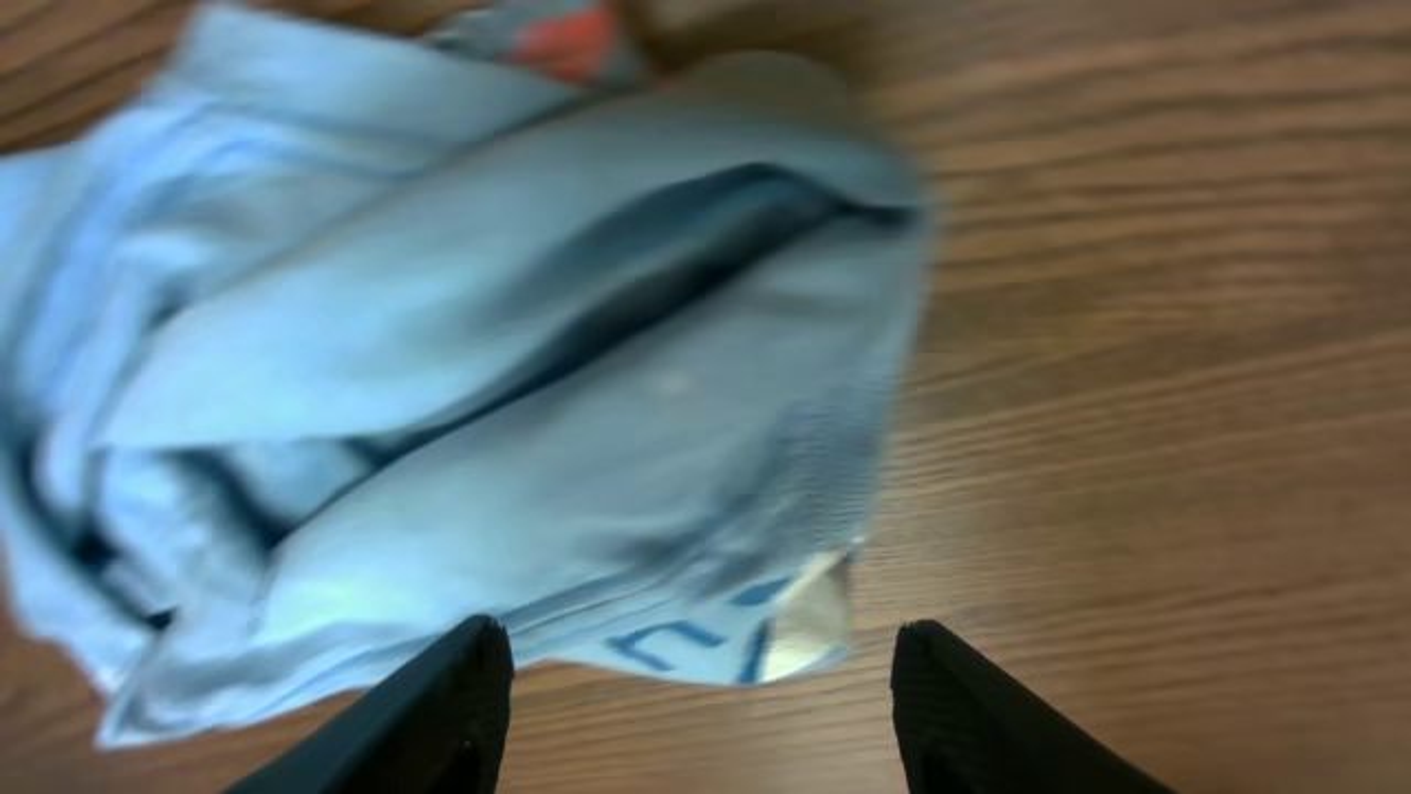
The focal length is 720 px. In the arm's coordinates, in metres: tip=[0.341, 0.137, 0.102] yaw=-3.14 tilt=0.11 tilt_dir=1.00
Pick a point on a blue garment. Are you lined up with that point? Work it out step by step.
Blue garment: pixel (364, 241)
Where the gripper would land: (726, 321)
Gap right in the picture ≈ -0.074 m
Gap up in the picture ≈ 0.031 m
Picture right, in the arm's axes = (cos(yaw), sin(yaw)) = (cos(-3.14), sin(-3.14)) = (-1.000, -0.002)
Picture up, in the arm's axes = (-sin(yaw), cos(yaw)) = (0.002, -1.000)
Move = gap right × picture right + gap up × picture up = -0.074 × (-1.000, -0.002) + 0.031 × (0.002, -1.000) = (0.074, -0.031) m
Goal = tip + move = (0.341, 0.137) + (0.074, -0.031) = (0.415, 0.106) m
Length of the move = √(0.074² + (-0.031)²) = 0.080 m
Lined up (within 0.02 m)? 0.080 ≥ 0.02, so no
